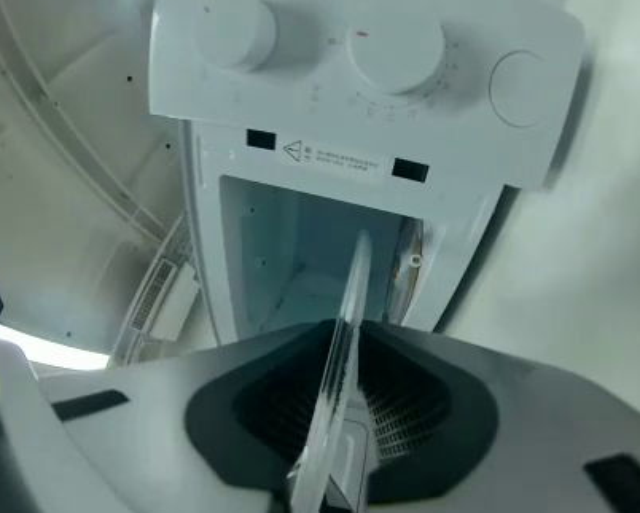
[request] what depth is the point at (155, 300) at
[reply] 261.2 cm
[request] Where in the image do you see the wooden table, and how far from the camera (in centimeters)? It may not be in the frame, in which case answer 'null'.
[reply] null
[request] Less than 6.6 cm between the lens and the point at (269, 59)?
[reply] no
